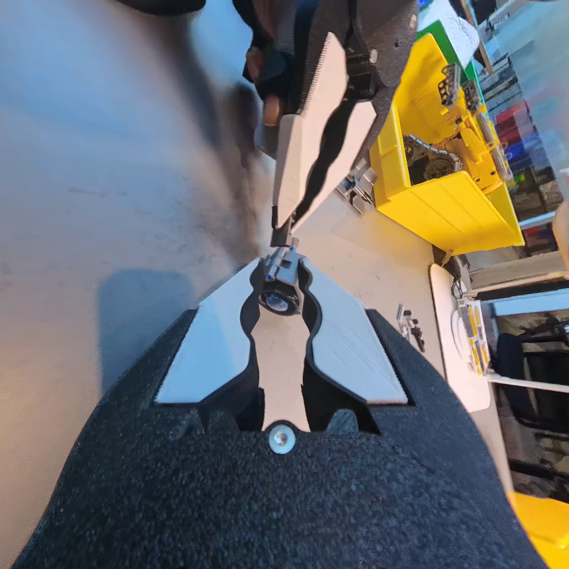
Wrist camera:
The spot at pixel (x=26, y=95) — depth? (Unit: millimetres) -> 120
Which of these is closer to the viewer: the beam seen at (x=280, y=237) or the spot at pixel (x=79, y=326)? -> spot at pixel (x=79, y=326)
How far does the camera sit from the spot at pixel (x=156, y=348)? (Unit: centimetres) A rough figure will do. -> 8
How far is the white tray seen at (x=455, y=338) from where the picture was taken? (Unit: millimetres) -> 374
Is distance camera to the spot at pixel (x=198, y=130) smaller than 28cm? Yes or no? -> Yes
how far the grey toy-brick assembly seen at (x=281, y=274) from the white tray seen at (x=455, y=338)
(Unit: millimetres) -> 366
